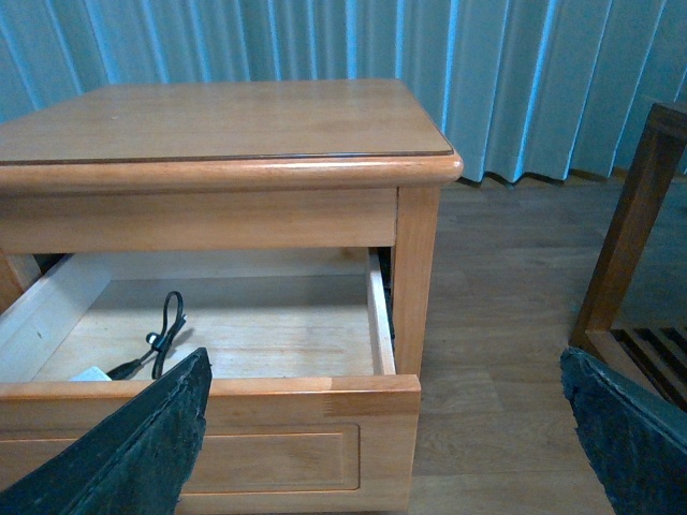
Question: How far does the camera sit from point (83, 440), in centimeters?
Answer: 7.1 centimeters

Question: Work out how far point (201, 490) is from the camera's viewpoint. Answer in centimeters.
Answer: 32.4 centimeters

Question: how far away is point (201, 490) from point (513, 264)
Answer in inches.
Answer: 41.0 inches

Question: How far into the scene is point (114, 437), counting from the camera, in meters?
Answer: 0.071 meters

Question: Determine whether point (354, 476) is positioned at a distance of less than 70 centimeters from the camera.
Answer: yes

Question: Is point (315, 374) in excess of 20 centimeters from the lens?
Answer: yes

